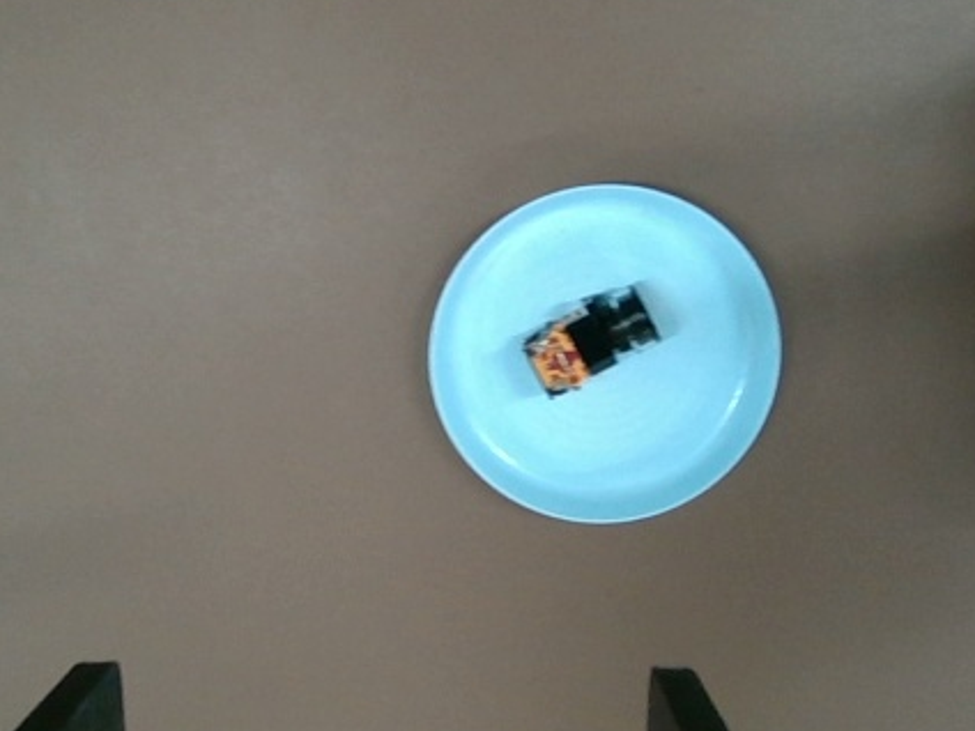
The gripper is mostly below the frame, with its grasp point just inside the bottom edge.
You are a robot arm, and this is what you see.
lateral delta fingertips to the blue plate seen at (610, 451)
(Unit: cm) right by 10cm
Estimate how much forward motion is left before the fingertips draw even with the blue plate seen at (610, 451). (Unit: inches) roughly 13in
